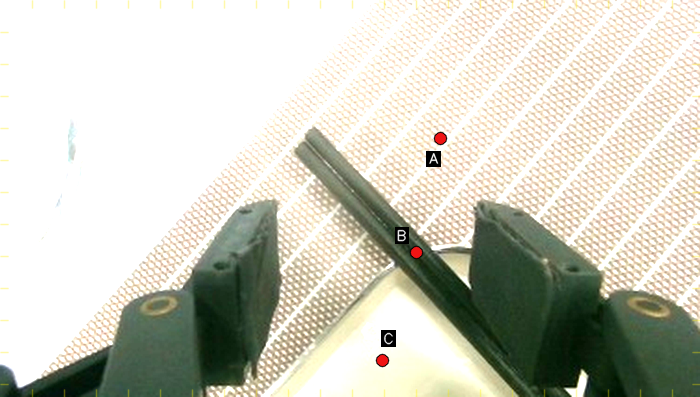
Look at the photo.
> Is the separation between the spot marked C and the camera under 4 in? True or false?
False
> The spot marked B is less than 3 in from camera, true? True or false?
False
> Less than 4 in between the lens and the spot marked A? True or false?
False
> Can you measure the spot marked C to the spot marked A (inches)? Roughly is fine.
3
